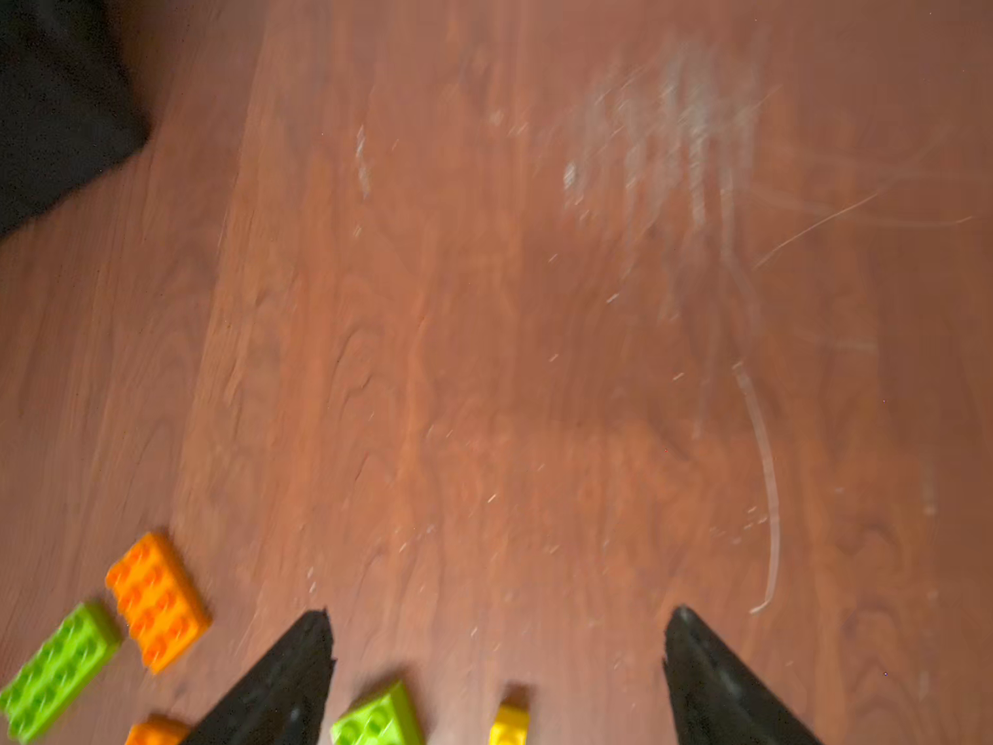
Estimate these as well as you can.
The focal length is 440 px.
Q1. Actual length of the orange brick at (156, 596), please.
A1. 6.3 cm.

Q2. Grasp planning: width of the orange brick at (156, 596)?
A2. 4.0 cm.

Q3. Tell me how wide the lime-green brick at (82, 645) is.
A3. 3.4 cm.

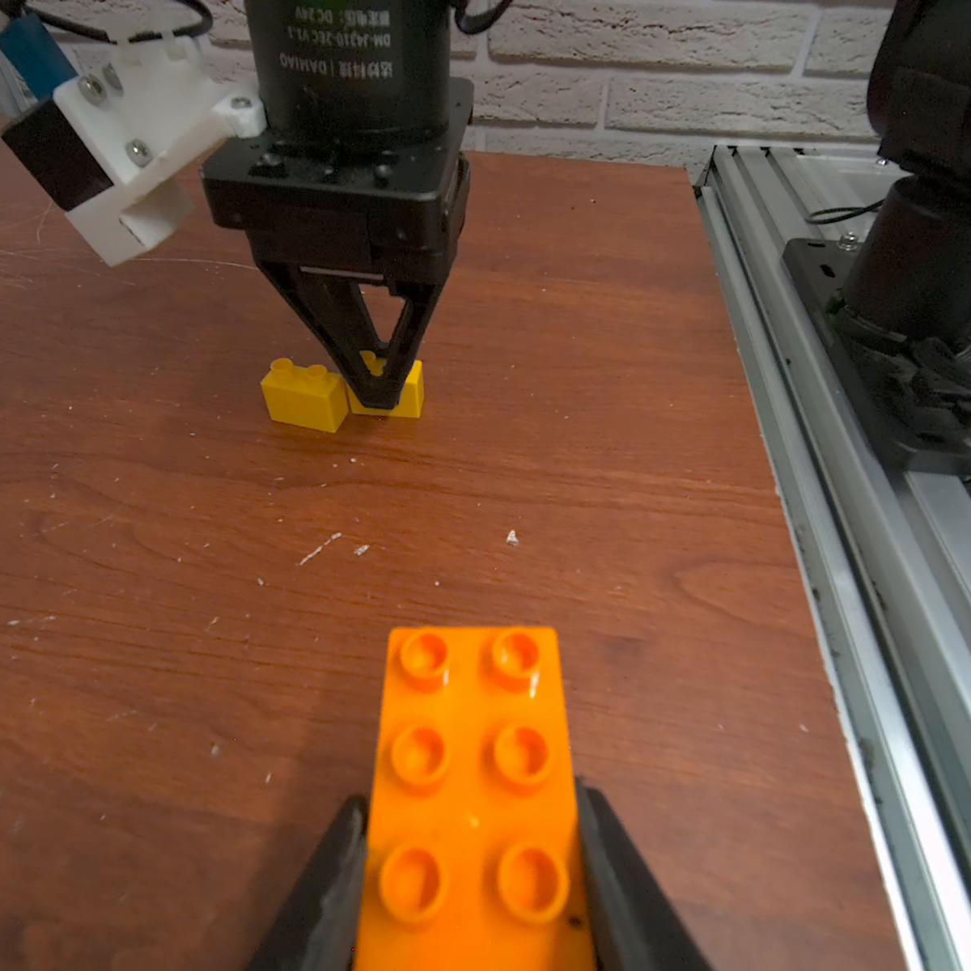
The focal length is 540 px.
Q4. Actual length of the small yellow brick at (302, 392), please.
A4. 3.6 cm.

Q5. Grasp planning: width of the small yellow brick at (302, 392)?
A5. 2.6 cm.

